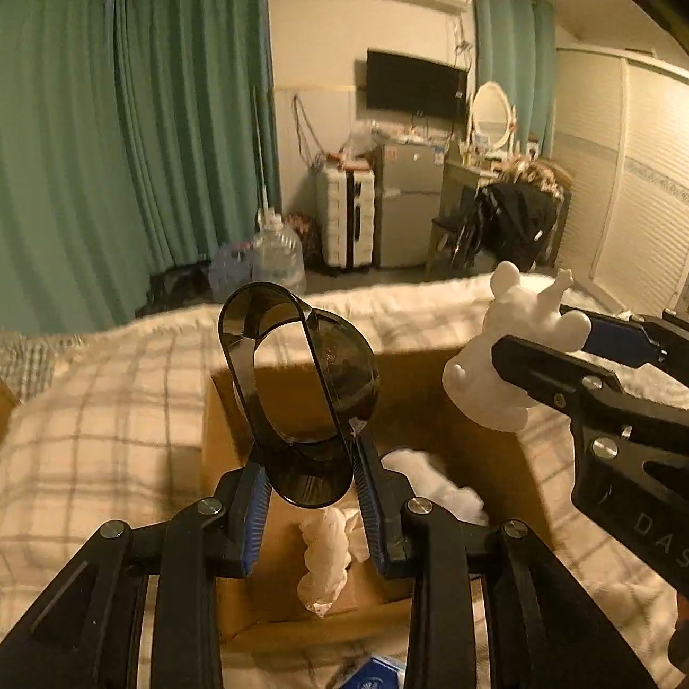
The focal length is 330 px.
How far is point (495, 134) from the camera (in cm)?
158.9
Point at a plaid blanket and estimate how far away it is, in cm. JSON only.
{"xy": [105, 445], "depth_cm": 24.0}
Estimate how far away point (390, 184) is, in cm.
154.4
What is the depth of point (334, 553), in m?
0.200
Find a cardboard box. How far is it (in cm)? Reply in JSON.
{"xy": [261, 616], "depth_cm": 19.7}
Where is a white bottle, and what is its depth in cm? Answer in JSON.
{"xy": [278, 252], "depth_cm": 147.2}
